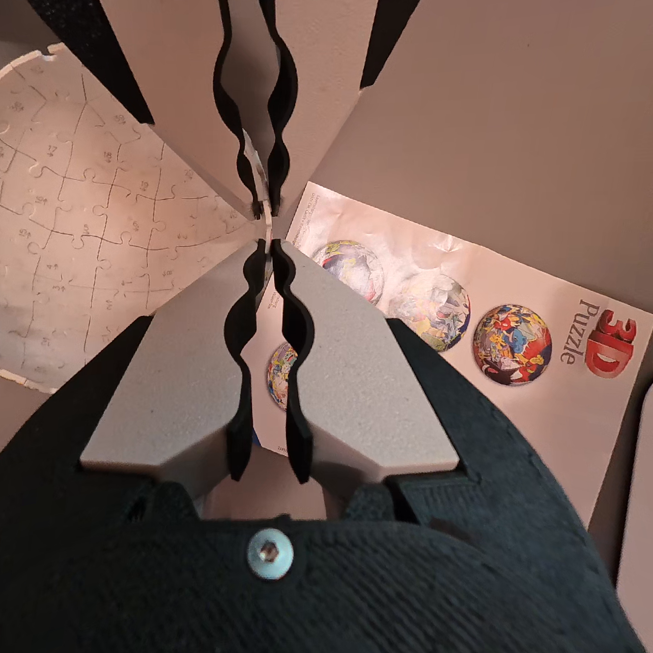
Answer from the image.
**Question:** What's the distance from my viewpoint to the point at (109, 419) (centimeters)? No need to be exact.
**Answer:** It's roughly 7 centimeters from the lens.

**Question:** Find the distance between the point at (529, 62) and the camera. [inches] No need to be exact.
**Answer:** I'd say 9 inches.

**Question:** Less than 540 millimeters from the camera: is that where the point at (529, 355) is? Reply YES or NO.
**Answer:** YES

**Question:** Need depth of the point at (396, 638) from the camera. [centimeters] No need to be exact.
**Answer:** The point at (396, 638) sits about 5 centimeters away.

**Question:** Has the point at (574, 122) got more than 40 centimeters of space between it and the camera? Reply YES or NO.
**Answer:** NO

